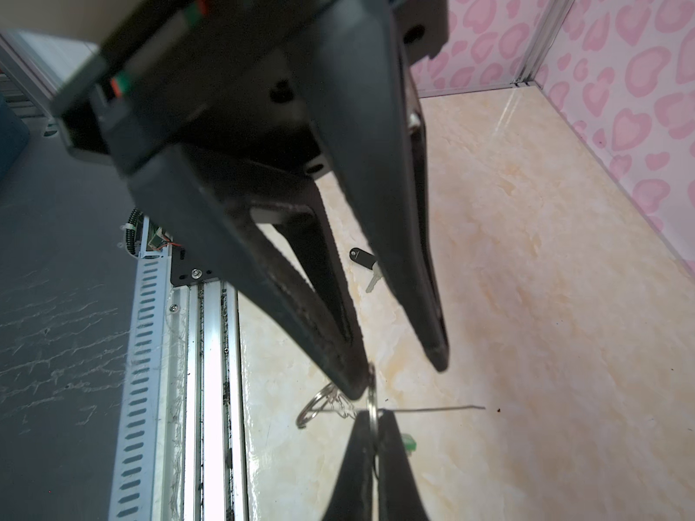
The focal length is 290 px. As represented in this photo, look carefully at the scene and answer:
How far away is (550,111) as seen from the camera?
62.4 centimetres

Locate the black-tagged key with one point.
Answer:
[362, 259]

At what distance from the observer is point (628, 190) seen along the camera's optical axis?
526 millimetres

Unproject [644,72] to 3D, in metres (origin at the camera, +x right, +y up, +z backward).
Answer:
(0.530, 0.314, -0.475)

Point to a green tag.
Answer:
(408, 440)

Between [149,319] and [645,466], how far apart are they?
25.23 inches

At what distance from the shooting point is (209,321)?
411 mm

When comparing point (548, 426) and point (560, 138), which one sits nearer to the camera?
point (548, 426)

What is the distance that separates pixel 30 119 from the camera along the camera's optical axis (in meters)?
0.59

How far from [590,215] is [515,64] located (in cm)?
44.0

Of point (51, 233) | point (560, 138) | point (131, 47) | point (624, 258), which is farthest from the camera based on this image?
point (560, 138)

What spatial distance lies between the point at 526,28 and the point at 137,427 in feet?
3.21

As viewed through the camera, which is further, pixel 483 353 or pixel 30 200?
pixel 30 200

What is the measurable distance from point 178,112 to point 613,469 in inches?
19.74

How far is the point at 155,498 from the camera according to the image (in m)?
0.32

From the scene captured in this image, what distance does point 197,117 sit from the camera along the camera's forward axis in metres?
0.07

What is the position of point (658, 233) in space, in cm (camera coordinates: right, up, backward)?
(56.2, 4.5, -47.8)

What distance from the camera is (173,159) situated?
7.0cm

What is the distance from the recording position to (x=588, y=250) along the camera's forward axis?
1.485 feet
